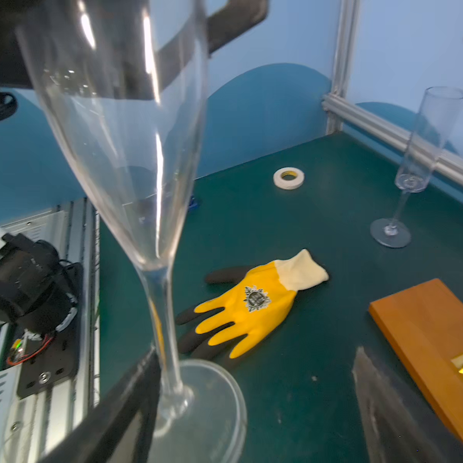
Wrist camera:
The yellow glove lies roughly 0.300 m from the fingertips.
